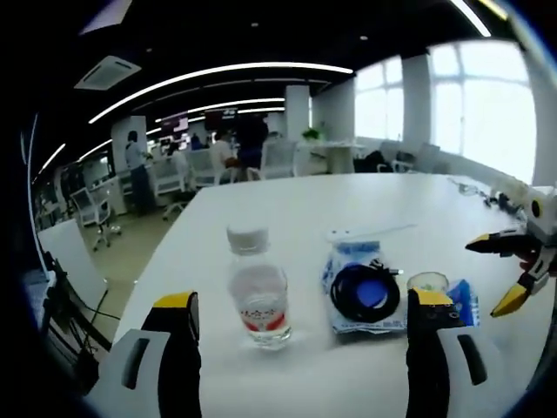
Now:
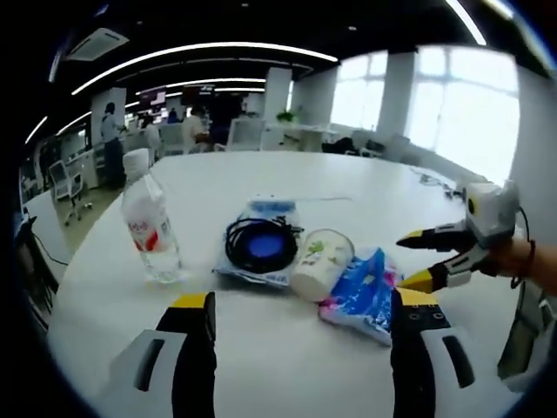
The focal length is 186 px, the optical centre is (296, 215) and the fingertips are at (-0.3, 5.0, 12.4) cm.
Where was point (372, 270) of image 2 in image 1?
[458, 299]
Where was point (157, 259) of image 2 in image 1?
[275, 334]
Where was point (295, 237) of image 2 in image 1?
[395, 279]
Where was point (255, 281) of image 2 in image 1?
[379, 332]
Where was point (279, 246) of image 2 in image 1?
[383, 290]
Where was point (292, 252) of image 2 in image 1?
[398, 295]
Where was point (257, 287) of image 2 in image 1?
[374, 335]
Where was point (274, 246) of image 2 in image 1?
[378, 291]
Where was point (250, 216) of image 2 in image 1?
[341, 261]
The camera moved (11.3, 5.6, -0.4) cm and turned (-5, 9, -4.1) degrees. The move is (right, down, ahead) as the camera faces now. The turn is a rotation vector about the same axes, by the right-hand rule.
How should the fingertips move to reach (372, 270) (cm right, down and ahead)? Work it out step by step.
Match in image 1: (458, 299)
Lens distortion: too large to triangulate
Depth ≈ 24.8 cm
Right of the camera ≈ 11.2 cm
Down from the camera ≈ 8.1 cm
Offset = (right, down, depth) - fingertips = (11.2, 8.1, 24.8) - (-0.3, 5.0, 12.4) = (11.5, 3.1, 12.4) cm
Between the fingers? no
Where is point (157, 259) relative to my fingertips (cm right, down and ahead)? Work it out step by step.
Match in image 1: (275, 334)
Lens distortion: too large to triangulate
Depth ≈ 17.4 cm
Right of the camera ≈ -17.1 cm
Down from the camera ≈ 5.3 cm
Offset = (right, down, depth) - fingertips = (-17.1, 5.3, 17.4) - (-0.3, 5.0, 12.4) = (-16.8, 0.3, 5.0) cm
Between the fingers? no
